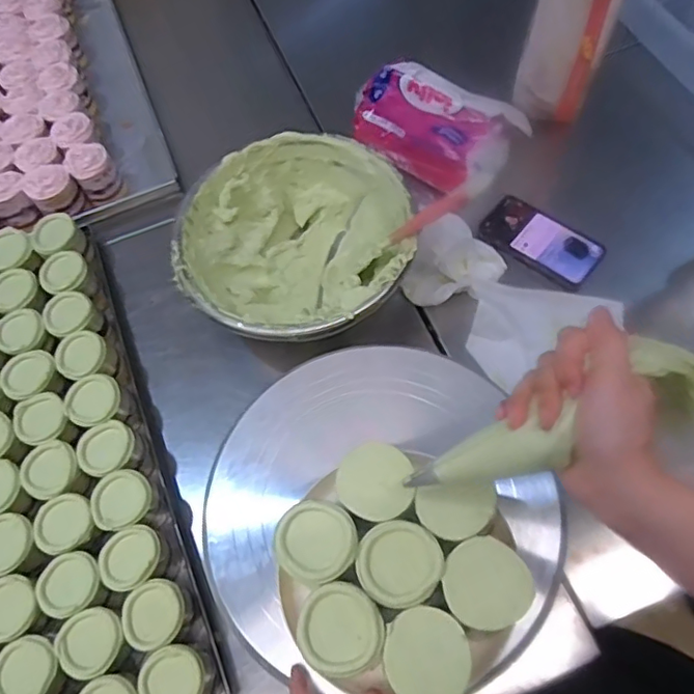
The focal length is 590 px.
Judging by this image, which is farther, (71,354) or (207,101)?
(207,101)

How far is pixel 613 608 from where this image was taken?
54.7 centimetres

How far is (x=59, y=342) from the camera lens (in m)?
0.66

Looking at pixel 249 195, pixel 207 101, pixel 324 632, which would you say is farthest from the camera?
pixel 207 101

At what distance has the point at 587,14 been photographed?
691 millimetres

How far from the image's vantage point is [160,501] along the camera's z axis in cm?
61.6

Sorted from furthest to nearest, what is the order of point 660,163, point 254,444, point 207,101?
point 207,101 → point 660,163 → point 254,444

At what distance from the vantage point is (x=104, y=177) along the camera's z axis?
0.79 metres

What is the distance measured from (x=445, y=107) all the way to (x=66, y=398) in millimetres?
562

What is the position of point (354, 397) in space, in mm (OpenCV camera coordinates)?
(7, 46, 535)

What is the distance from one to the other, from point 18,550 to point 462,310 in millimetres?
533

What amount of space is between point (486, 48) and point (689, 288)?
2.824 feet

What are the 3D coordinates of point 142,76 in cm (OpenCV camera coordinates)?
(-32.1, -42.5, 93.9)

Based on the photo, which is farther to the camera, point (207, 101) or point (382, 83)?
point (207, 101)

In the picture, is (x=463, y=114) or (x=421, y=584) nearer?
(x=421, y=584)

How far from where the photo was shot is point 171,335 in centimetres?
74.1

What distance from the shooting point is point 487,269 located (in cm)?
71.1

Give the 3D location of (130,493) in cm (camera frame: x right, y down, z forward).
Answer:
(-21.3, 14.4, 57.7)

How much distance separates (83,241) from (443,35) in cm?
96.2

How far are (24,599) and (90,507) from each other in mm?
98

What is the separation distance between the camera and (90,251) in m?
0.75

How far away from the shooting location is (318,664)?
37.8cm

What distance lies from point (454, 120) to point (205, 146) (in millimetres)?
368
